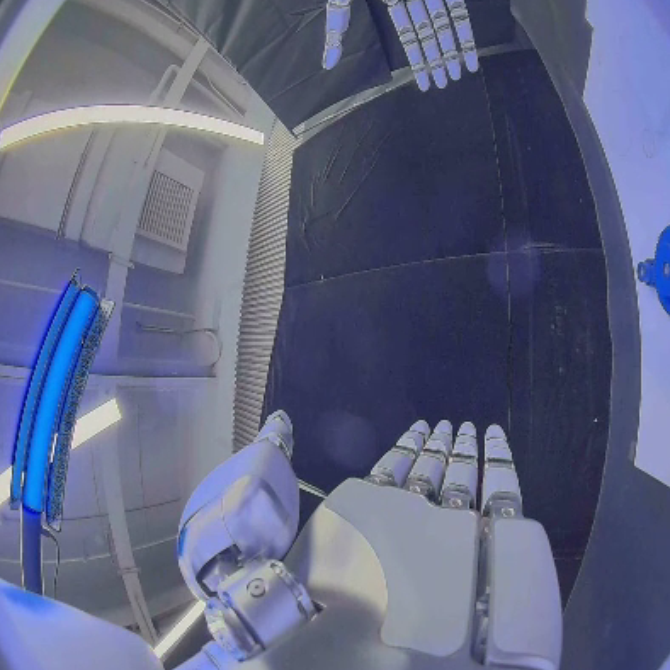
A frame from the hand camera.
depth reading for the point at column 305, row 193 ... 1.105 m
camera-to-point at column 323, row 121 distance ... 1.105 m
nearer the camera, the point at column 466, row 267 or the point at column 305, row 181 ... The point at column 466, row 267
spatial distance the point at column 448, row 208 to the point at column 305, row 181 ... 0.756 m
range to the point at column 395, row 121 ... 0.828 m
